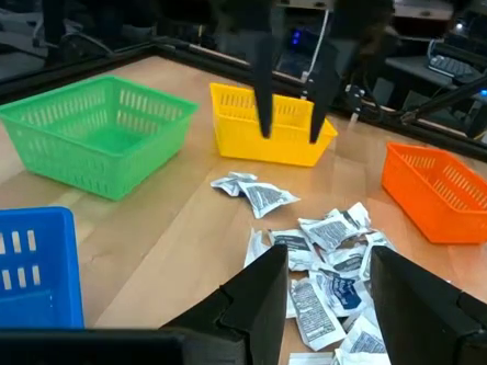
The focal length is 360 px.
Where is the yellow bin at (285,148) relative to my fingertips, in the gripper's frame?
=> Left 20 millimetres, down 32 millimetres, forward 336 millimetres
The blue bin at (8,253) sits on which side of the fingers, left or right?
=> Left
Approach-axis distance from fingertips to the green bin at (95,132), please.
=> 294 millimetres
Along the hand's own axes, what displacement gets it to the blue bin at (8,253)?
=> Left 171 millimetres, down 40 millimetres, forward 79 millimetres
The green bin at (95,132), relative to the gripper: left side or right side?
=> Left
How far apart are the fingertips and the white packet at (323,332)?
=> 151 millimetres
